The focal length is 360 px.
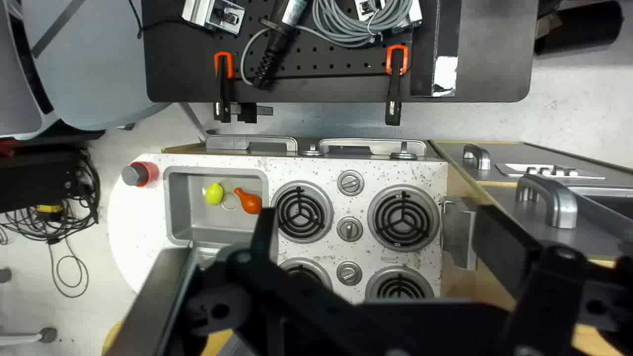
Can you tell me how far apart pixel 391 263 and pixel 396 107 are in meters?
0.34

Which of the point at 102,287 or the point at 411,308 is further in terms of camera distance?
the point at 102,287

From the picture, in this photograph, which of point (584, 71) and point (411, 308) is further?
point (584, 71)

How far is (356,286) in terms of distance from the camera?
0.75m

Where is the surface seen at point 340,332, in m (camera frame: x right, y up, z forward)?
(0.005, -0.032, 0.075)

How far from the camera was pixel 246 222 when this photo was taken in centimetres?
87.6

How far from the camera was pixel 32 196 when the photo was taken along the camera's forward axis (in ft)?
4.31

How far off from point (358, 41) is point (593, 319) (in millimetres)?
471

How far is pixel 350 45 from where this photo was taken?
0.52 meters

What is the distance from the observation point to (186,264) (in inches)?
4.24

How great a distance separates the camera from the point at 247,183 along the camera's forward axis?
33.64 inches

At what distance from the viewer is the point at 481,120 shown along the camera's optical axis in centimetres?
113.6

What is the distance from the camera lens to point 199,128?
126.9cm

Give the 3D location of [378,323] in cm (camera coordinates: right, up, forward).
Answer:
(1.3, -3.1, 7.7)

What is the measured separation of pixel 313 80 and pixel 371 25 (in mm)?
114

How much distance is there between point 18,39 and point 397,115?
1.04m

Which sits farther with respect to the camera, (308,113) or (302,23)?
(308,113)

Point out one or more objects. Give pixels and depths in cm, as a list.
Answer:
- black table (326, 89): 55.1 cm
